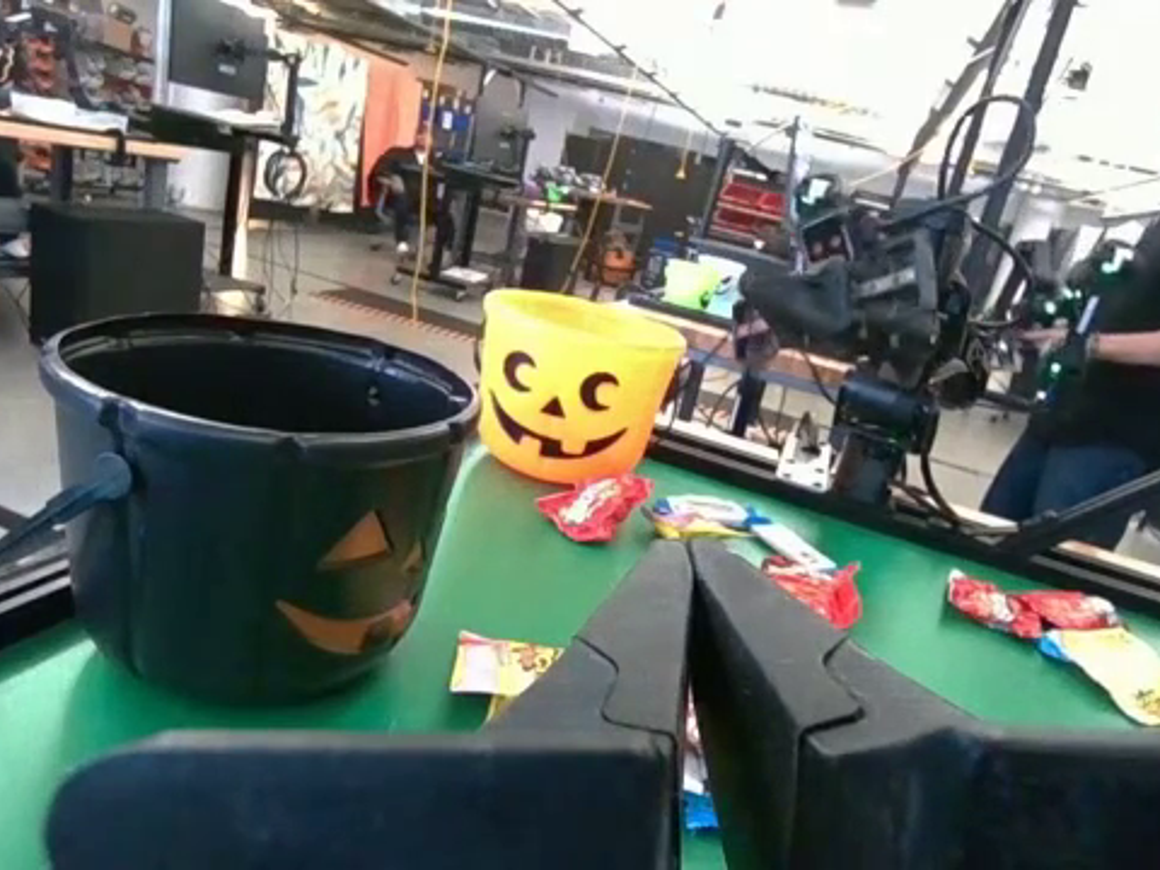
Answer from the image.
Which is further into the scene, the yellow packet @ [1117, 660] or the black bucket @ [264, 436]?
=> the yellow packet
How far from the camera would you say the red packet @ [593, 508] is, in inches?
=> ~22.7 in
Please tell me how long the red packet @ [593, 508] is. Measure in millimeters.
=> ~75 mm
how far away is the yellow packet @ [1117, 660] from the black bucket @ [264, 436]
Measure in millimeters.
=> ~586 mm
